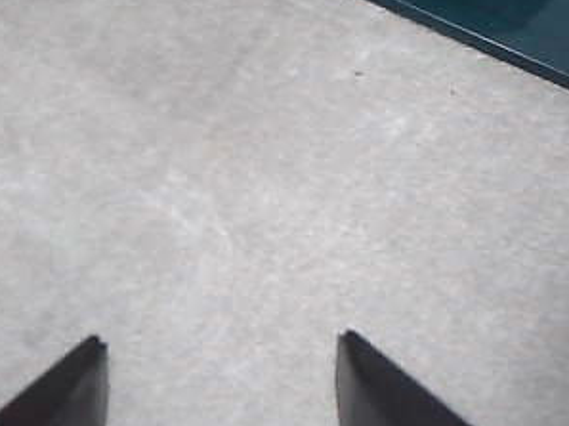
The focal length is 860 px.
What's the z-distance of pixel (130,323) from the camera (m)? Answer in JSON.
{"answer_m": 0.303}
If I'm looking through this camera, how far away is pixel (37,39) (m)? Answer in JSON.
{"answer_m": 0.344}
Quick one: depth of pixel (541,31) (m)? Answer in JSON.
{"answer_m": 0.307}
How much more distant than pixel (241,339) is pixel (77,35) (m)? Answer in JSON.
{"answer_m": 0.046}
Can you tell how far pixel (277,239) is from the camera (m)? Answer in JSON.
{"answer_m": 0.304}
